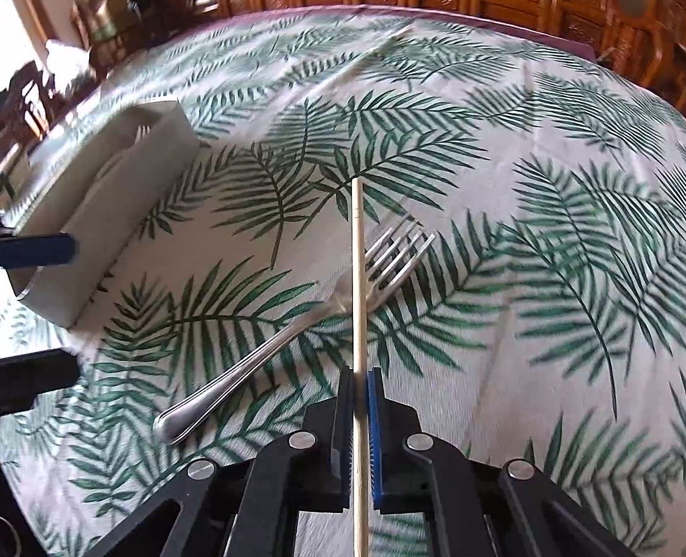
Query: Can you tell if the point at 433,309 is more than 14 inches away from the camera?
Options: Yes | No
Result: No
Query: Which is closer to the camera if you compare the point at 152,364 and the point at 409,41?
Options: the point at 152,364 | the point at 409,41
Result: the point at 152,364
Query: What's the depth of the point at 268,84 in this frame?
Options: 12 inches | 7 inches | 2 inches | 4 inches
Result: 12 inches
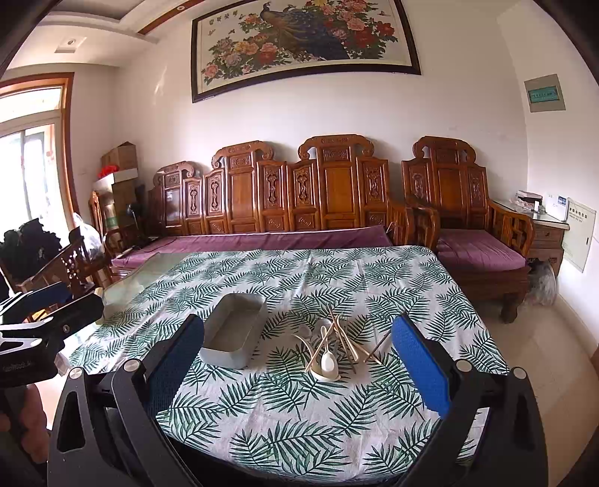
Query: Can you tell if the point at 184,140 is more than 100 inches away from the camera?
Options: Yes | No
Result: No
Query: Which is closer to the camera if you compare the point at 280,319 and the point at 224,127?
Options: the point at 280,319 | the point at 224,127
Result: the point at 280,319
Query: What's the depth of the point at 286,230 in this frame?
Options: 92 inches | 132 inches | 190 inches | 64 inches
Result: 64 inches
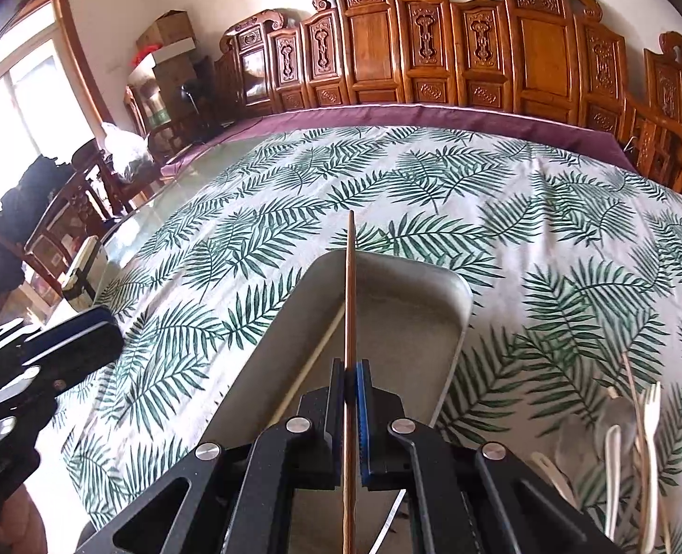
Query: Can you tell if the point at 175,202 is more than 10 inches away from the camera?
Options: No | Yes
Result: Yes
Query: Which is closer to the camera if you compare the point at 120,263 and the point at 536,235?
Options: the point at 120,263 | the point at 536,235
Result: the point at 536,235
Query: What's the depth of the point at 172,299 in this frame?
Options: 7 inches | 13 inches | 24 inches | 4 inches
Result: 13 inches
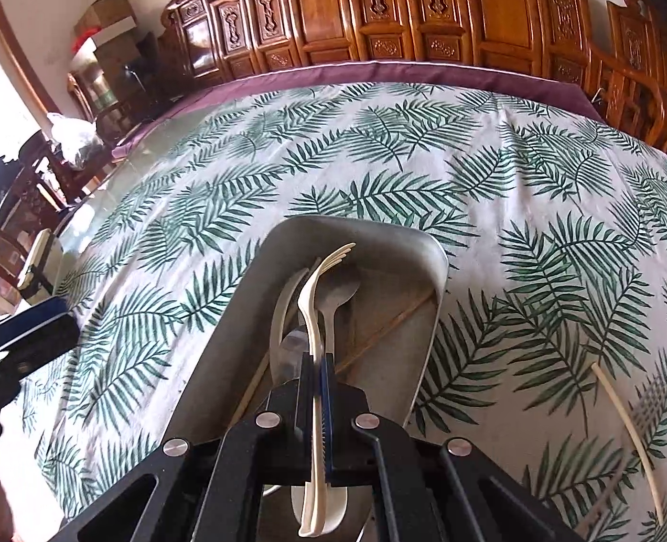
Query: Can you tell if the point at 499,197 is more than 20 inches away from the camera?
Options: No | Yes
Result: No
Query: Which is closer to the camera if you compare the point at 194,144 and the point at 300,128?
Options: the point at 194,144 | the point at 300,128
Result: the point at 300,128
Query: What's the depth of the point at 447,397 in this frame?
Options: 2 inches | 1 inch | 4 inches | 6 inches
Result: 6 inches
